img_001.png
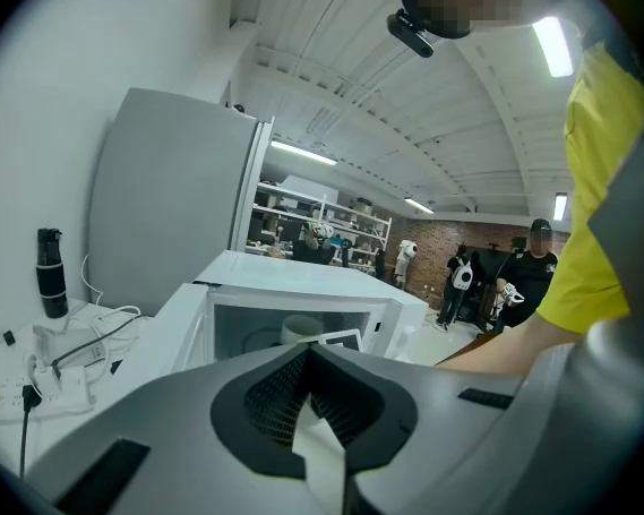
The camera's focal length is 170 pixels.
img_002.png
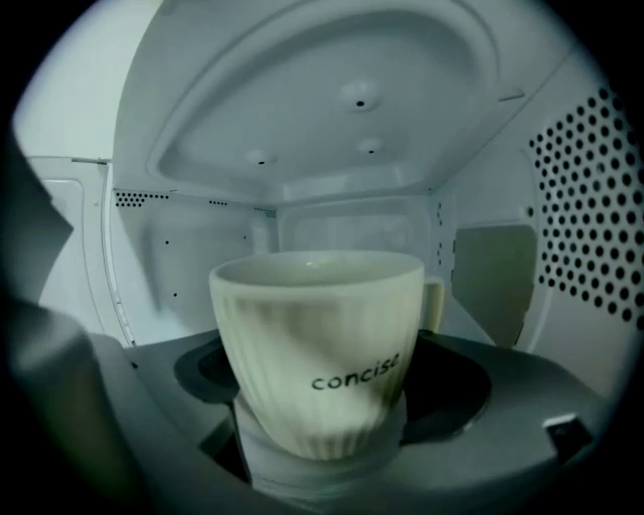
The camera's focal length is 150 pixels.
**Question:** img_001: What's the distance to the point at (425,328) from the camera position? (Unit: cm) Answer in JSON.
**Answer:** {"answer_cm": 268}

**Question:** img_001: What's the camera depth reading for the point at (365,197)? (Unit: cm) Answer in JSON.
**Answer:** {"answer_cm": 433}

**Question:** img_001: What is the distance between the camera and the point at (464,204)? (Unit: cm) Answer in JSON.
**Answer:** {"answer_cm": 354}

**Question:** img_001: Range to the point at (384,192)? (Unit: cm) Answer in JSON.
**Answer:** {"answer_cm": 449}

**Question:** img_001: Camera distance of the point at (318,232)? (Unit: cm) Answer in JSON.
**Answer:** {"answer_cm": 178}

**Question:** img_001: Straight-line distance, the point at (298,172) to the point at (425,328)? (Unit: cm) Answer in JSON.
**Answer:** {"answer_cm": 401}

